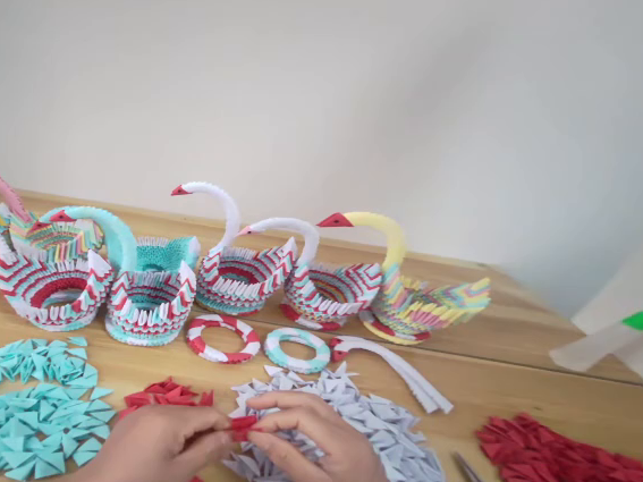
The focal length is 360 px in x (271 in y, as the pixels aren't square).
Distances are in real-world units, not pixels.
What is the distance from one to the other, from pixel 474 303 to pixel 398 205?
1.171 ft

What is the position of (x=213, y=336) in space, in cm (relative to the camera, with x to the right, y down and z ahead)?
(-13.1, 16.2, 43.6)

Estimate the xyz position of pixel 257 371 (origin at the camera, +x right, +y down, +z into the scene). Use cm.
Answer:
(-7.1, 20.8, 42.2)

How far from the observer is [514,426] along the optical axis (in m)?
0.499

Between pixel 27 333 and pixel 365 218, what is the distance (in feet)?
1.548

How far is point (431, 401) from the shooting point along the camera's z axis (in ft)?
1.568

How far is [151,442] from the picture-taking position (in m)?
0.196

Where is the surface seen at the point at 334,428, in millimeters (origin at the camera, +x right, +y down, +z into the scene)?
(11, 175, 261)

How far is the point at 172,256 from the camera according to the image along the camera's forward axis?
520 mm

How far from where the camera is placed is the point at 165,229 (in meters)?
0.671

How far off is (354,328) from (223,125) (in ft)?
1.724

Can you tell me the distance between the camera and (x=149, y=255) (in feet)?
1.675

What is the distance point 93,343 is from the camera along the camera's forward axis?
1.161ft

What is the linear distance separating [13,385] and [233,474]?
9.61 inches

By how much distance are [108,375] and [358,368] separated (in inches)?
12.83

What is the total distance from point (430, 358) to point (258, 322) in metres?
0.267

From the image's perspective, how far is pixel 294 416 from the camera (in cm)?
25.7

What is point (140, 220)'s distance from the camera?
0.677 m
